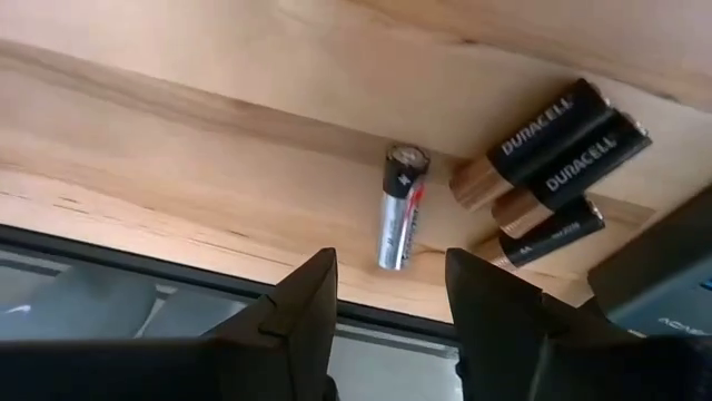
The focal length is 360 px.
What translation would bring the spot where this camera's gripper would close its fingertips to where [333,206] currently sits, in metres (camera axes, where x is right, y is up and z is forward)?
(-0.023, 0.017, 0.030)

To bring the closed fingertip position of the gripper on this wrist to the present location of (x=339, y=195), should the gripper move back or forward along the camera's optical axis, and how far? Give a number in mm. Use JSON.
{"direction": "forward", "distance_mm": 26}

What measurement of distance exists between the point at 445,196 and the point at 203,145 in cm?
8.7

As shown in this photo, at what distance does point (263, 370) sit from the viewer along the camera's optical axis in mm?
47

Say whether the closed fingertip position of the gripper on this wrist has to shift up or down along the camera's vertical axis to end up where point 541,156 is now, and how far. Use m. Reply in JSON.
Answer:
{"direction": "up", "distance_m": 0.032}

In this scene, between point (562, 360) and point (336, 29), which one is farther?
point (336, 29)

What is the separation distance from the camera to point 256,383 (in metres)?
0.04

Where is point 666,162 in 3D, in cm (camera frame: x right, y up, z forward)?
(9.6, 1.3, 11.4)

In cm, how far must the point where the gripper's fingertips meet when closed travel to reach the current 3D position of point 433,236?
3.9

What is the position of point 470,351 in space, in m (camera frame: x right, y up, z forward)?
(0.026, -0.037, 0.089)

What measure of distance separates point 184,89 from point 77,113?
42 millimetres

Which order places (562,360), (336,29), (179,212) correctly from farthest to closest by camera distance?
(179,212)
(336,29)
(562,360)

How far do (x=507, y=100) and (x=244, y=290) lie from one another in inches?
5.79

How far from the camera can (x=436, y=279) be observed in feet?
0.53

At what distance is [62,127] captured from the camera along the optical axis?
0.411ft

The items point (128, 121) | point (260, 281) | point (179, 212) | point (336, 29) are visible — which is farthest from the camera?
point (260, 281)

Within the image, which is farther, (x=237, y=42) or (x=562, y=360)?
(x=237, y=42)

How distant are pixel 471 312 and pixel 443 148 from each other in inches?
2.11

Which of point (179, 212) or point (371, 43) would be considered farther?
point (179, 212)

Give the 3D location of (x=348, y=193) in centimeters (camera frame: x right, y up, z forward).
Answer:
(-0.6, 0.4, 13.4)

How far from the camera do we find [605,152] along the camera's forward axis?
0.10 metres

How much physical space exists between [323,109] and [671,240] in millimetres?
127

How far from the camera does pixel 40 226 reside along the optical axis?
0.535 ft

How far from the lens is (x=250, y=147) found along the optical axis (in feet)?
0.41

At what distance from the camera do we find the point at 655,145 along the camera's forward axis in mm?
111

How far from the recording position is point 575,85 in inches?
3.83

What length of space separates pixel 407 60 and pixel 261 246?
100 millimetres
